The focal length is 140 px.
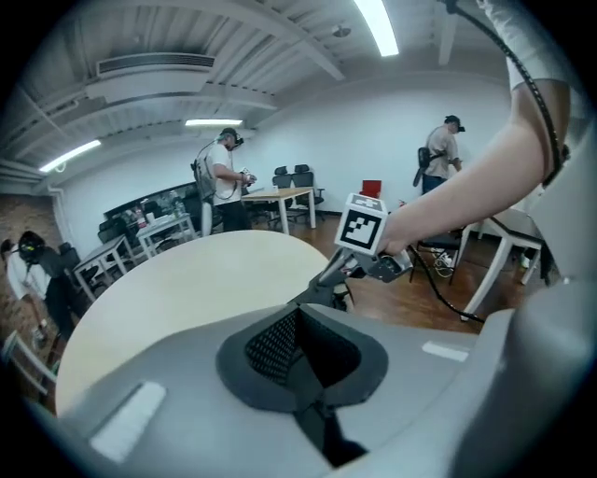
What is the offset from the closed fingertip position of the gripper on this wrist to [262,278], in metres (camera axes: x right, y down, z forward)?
(-0.107, 0.066, 0.262)

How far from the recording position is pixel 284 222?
1.92 meters

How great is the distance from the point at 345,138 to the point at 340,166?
0.56 metres

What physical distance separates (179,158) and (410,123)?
17.112ft

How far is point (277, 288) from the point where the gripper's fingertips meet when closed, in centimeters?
24.6

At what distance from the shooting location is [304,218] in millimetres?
3180

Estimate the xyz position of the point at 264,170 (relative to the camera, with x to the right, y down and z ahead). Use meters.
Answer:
(-1.016, -1.950, 3.916)

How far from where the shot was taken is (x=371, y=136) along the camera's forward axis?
79.51 inches

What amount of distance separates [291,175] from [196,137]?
8.753 feet

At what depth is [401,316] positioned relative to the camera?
2.886 feet

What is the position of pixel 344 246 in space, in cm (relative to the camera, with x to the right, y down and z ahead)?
(8.3, 2.0, 24.4)

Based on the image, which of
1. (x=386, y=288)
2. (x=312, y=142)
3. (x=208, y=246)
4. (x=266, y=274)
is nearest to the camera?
(x=266, y=274)

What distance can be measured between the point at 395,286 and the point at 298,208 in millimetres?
2957

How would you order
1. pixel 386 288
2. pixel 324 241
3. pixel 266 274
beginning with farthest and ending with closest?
pixel 324 241 → pixel 386 288 → pixel 266 274

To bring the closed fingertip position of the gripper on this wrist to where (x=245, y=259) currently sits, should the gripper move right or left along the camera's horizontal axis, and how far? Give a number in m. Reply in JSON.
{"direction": "left", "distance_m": 0.192}

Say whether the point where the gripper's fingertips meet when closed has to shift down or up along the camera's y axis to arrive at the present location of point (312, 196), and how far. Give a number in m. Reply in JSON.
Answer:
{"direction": "up", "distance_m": 0.732}

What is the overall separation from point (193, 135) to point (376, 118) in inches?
156.52

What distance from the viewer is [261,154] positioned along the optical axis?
374.3cm

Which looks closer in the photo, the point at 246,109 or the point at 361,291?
the point at 361,291

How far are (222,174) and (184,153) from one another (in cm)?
347.3

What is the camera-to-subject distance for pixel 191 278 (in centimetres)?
39.4

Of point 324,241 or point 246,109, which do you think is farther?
point 246,109

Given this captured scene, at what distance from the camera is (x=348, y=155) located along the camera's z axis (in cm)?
243.4

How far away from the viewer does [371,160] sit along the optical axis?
2213 mm

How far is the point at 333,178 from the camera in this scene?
9.321 feet

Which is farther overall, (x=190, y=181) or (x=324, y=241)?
(x=190, y=181)

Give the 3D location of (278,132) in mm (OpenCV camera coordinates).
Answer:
(-512, -2649, 3102)
